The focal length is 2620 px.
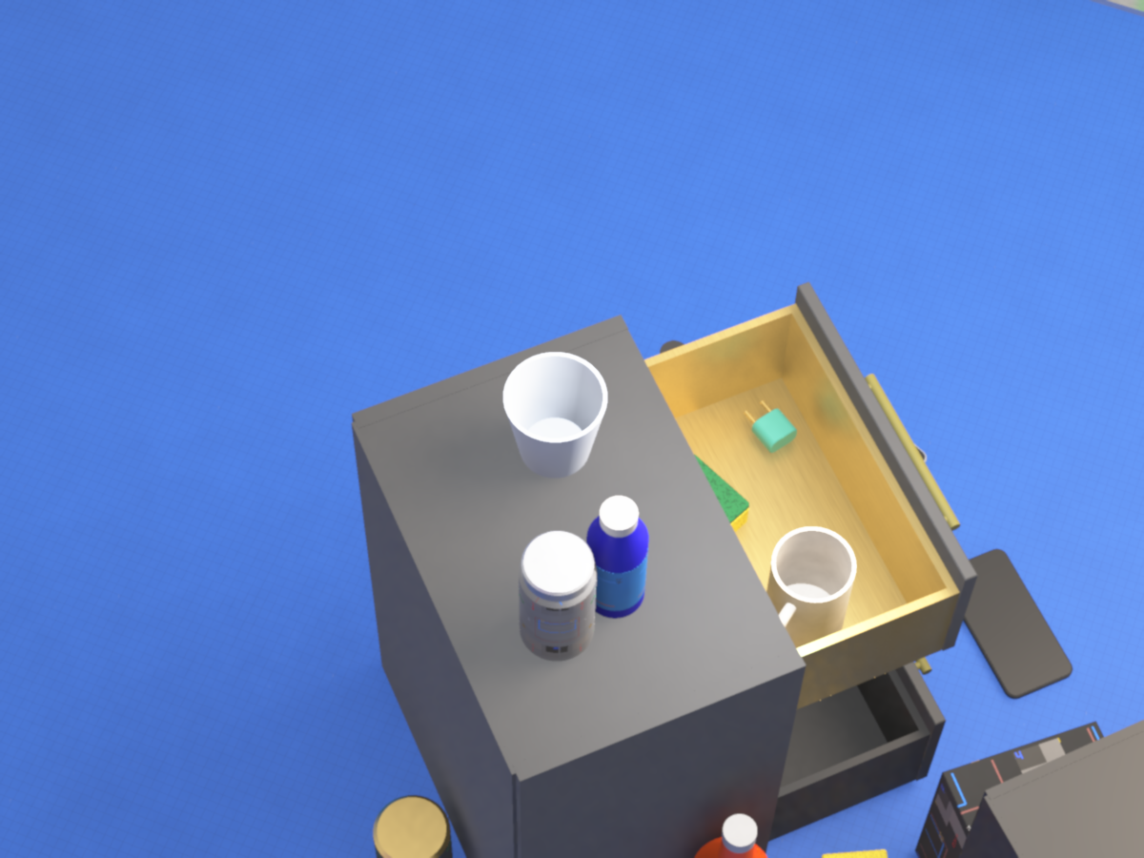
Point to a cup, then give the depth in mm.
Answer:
(555, 412), 2254 mm

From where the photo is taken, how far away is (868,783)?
101.18 inches

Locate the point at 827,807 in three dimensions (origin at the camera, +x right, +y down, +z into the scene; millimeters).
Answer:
(252, 374, 2582)

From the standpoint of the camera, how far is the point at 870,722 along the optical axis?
8.708 feet

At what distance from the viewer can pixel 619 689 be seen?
7.016 feet

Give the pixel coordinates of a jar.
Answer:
[557,596]

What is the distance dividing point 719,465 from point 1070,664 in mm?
511

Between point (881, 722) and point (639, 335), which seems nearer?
point (881, 722)

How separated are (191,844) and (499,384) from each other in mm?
638

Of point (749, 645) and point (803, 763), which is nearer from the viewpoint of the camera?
point (749, 645)

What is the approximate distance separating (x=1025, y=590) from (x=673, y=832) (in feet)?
1.88

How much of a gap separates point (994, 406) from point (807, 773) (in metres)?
0.49

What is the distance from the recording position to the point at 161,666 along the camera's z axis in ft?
8.85

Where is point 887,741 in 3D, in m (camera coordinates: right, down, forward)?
(0.318, 0.315, 2.643)

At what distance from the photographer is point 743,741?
223.9 cm

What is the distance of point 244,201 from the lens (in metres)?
2.98

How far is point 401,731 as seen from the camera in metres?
2.66

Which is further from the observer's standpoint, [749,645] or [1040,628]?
[1040,628]

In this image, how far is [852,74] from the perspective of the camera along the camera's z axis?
10.113ft
